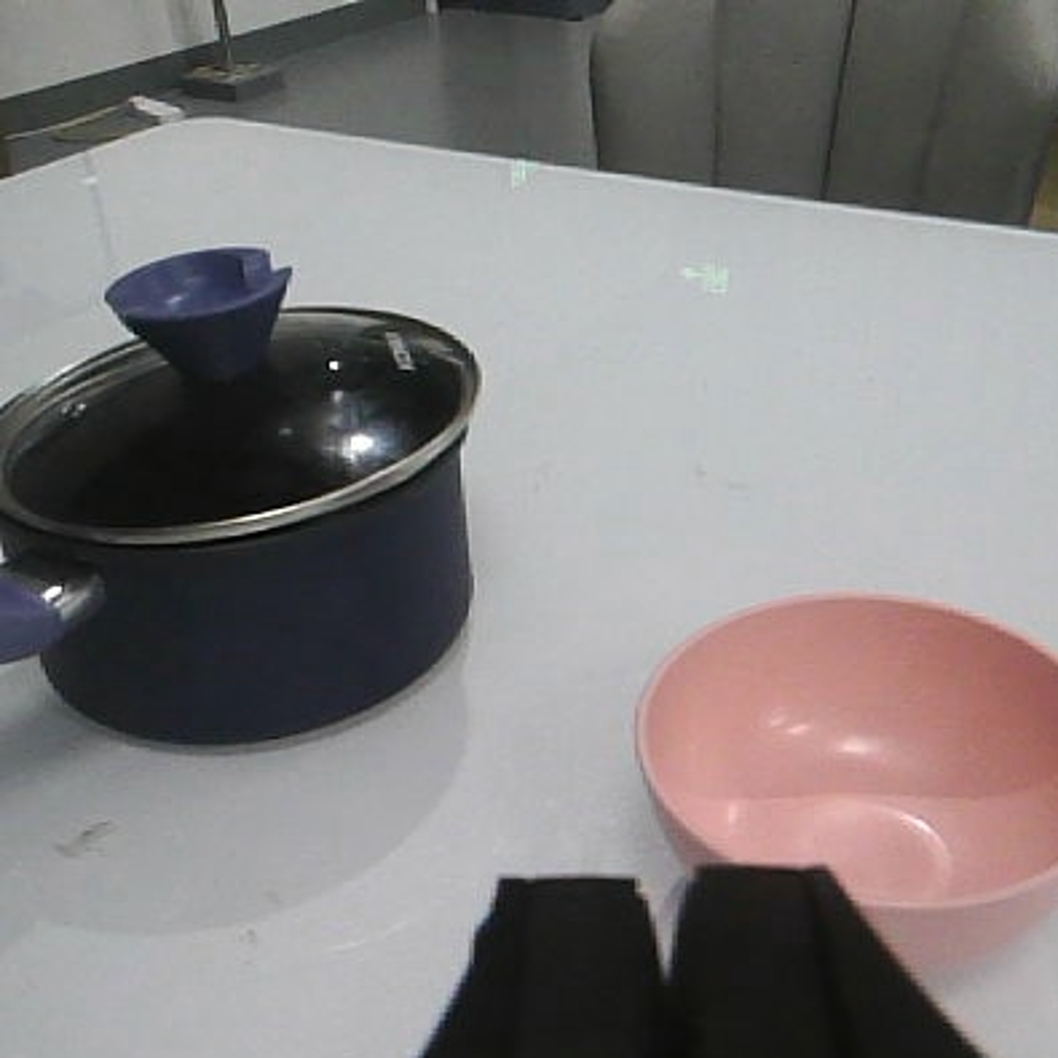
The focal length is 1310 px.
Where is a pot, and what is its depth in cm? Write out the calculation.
Location: (234, 550)
Edges: (123, 732), (139, 320)
Span in the image = √((139 − 123)² + (732 − 320)²) = 412 px
True span ≈ 13.9 cm
Distance from the camera = focal length × true span ÷ span in the image = 1310 × 13.9 ÷ 412 = 44.2 cm
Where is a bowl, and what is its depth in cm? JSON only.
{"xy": [895, 743], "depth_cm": 42.6}
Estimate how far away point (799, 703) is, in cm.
42.7
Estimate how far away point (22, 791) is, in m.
0.44
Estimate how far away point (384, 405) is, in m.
0.48
